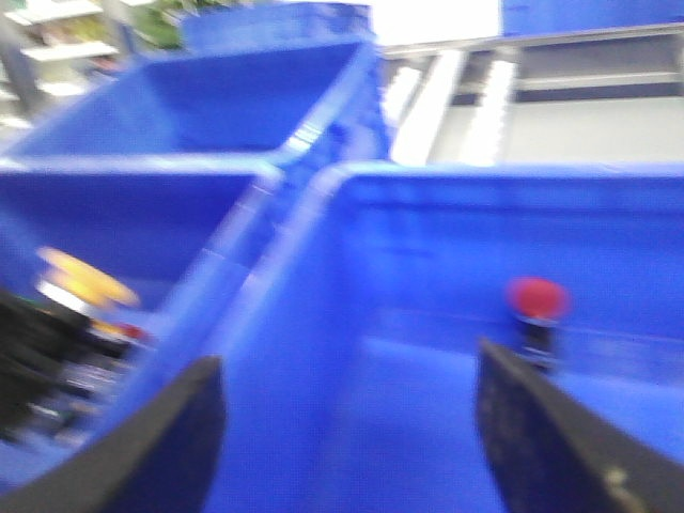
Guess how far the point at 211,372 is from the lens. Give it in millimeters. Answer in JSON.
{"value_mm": 104}
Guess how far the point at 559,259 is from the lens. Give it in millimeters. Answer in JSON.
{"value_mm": 386}
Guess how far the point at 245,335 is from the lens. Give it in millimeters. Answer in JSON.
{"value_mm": 299}
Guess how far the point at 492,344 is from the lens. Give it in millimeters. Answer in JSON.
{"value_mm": 114}
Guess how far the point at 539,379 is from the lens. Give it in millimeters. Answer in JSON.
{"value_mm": 97}
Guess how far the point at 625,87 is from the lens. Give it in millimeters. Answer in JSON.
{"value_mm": 822}
